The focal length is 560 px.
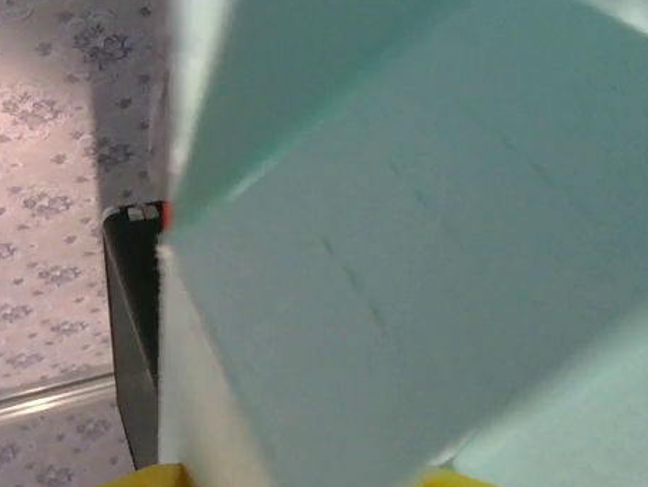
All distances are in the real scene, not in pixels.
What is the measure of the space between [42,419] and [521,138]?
884mm

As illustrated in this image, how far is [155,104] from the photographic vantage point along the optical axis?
1.567 feet

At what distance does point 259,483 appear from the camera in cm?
7.2

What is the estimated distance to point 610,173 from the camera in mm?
70

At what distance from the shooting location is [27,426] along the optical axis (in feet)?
2.536

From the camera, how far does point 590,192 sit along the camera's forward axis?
70 mm

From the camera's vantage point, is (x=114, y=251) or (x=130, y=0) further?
(x=130, y=0)

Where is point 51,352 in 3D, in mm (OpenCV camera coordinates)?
(-387, 155, 754)

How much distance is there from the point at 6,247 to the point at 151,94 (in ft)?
0.846

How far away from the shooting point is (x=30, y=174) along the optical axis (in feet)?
1.746

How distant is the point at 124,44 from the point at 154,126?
0.240 feet

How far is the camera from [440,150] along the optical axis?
82 mm

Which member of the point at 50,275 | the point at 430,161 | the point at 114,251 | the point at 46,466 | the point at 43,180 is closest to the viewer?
the point at 430,161

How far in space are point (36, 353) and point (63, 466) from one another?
16.9 cm

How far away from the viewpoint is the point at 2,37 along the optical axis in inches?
17.01

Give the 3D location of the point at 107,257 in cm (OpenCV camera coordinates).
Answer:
(-16.7, 1.0, 41.6)

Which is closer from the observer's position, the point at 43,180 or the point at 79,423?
the point at 43,180

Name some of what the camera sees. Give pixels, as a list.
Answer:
- box (392, 249)
